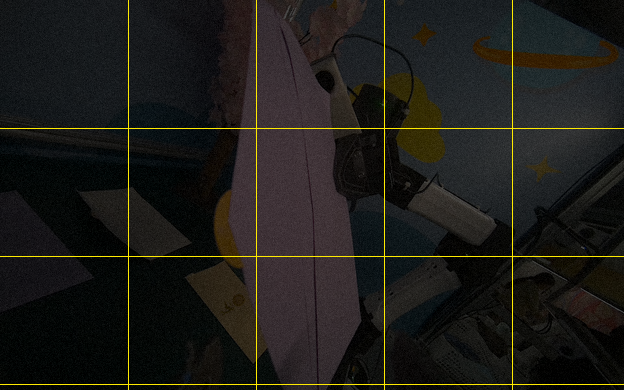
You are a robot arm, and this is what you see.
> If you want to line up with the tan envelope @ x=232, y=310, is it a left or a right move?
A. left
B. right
A
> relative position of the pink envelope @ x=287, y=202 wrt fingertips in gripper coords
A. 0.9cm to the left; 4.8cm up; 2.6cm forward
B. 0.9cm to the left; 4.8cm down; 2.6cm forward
A
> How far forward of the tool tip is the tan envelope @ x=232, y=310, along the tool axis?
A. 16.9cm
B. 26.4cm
B
